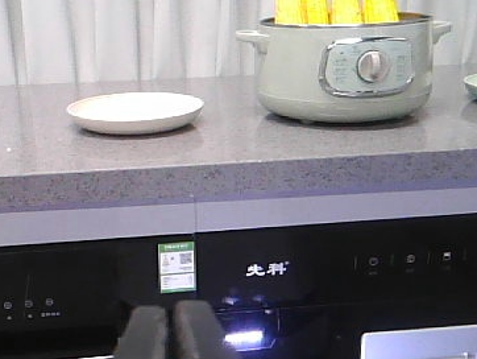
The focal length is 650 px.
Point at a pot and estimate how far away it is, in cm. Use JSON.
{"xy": [334, 73], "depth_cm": 84.0}
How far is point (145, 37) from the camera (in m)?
1.342
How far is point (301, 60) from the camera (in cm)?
86.3
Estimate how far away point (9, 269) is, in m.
0.776
